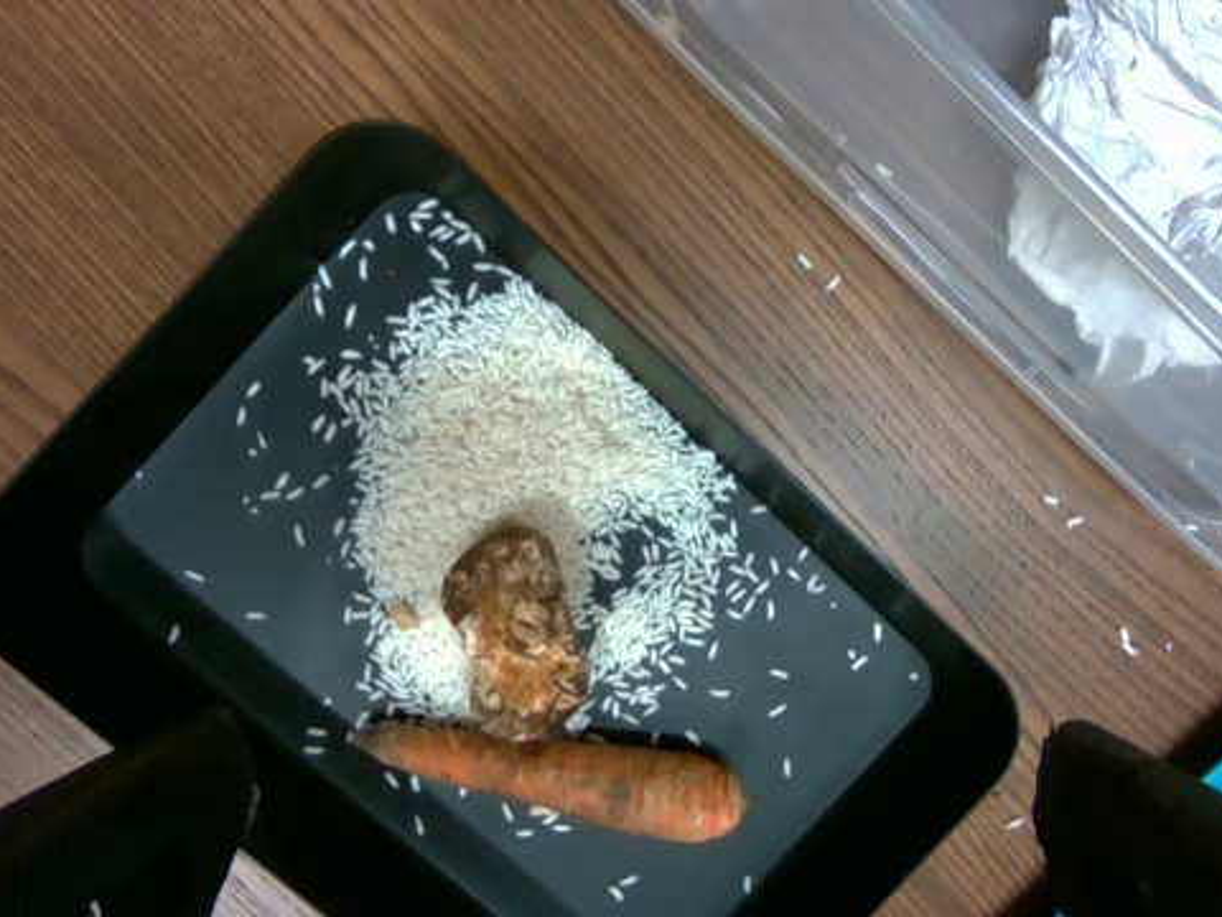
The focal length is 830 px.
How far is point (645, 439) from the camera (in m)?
0.270
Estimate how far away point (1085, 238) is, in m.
0.250
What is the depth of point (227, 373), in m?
0.260
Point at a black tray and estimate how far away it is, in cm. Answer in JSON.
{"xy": [120, 513], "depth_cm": 26.1}
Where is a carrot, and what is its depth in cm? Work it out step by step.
Position in the image: (663, 793)
Opposite edges: (354, 742), (743, 807)
Apparent size = √((743 − 354)² + (807 − 742)²) = 394 px
True size ≈ 12.9 cm
Distance = focal length × true size / apparent size = 830 × 12.9 / 394 = 27.2 cm
